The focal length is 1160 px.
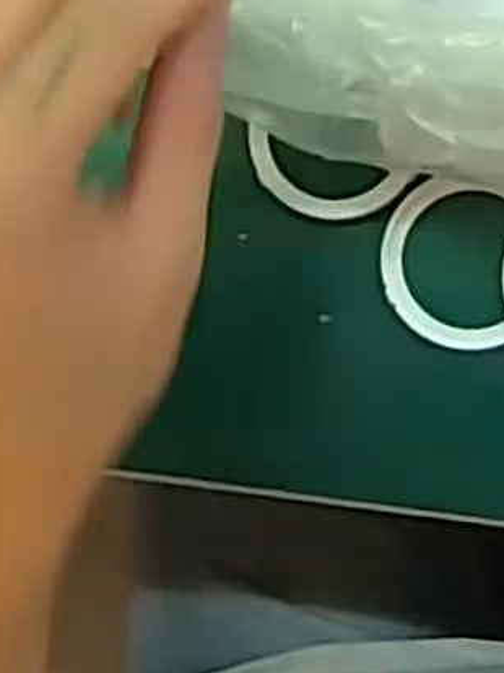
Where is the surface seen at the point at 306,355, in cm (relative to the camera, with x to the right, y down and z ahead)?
(1.6, 0.5, 33.8)

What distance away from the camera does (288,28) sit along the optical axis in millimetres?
279

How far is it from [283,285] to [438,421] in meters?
0.060

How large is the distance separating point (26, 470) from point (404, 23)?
0.136 meters

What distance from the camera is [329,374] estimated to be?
33.6cm

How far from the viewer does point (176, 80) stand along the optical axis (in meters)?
0.249

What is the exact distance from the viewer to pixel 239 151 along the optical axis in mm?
340

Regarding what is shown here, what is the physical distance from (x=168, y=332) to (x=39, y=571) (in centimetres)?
6.4

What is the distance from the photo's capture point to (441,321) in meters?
0.327

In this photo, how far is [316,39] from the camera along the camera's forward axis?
0.912 feet

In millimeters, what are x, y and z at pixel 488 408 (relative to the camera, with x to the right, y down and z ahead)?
(67, 20, 323)

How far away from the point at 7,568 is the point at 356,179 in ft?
0.475

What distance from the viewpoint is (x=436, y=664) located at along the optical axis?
494 mm

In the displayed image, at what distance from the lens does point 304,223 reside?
33.8 centimetres

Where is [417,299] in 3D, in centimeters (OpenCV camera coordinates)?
(4.7, -1.1, 32.9)

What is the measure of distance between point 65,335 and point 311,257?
4.60 inches

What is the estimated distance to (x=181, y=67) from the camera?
0.248 metres
